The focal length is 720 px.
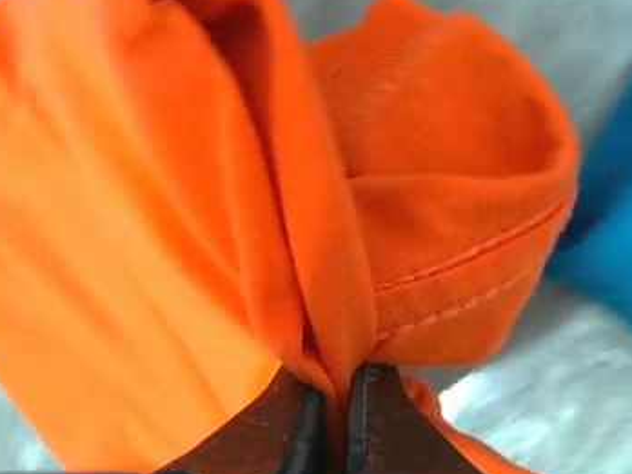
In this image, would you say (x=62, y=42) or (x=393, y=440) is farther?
(x=62, y=42)

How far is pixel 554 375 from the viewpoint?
0.252m

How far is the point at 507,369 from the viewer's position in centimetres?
25.5

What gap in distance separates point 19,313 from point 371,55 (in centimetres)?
15.5

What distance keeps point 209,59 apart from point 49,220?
9.6 centimetres

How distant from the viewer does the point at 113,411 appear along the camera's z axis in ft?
0.855

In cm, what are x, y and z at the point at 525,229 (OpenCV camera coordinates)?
(4.7, -0.2, 15.8)

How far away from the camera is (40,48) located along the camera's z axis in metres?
0.197

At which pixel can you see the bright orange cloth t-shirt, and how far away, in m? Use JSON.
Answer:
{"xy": [122, 195], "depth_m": 0.188}

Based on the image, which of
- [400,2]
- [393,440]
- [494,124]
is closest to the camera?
[393,440]

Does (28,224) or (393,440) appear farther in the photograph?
(28,224)

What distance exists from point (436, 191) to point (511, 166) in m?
0.030

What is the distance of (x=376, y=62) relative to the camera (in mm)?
190

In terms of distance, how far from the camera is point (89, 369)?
0.837 feet

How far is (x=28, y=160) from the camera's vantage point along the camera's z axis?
0.737 ft

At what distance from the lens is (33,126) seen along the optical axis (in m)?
0.216

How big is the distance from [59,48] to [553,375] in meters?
0.191

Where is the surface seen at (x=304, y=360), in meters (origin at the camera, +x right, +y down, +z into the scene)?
(-0.002, 0.022, 0.126)
